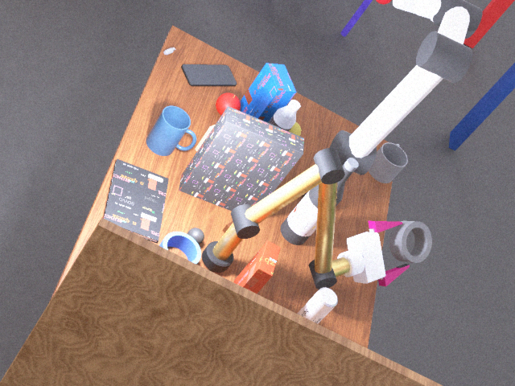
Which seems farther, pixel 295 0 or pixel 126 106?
pixel 295 0

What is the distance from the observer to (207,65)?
2.923 meters

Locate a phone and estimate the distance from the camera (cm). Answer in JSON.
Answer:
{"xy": [208, 75], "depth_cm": 290.2}

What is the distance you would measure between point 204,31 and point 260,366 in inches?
87.26

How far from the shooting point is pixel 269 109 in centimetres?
279.6

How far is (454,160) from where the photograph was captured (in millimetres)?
4307

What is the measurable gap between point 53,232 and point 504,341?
1694 mm

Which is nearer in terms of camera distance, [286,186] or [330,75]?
[286,186]

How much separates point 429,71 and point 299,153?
0.356 metres

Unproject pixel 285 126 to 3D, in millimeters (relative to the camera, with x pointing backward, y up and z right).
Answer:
(-2758, 175, 73)

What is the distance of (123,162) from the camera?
8.367 ft

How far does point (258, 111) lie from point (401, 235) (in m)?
0.511

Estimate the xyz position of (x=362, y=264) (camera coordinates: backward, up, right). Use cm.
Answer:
(-257.3, -17.7, 25.9)

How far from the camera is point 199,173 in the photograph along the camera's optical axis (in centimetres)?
254.3

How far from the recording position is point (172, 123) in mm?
2653

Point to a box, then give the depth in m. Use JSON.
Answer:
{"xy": [241, 161], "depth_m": 2.502}

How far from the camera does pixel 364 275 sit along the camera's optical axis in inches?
102.00

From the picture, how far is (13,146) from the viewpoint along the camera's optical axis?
3.264 meters

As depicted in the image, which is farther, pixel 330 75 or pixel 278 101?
pixel 330 75
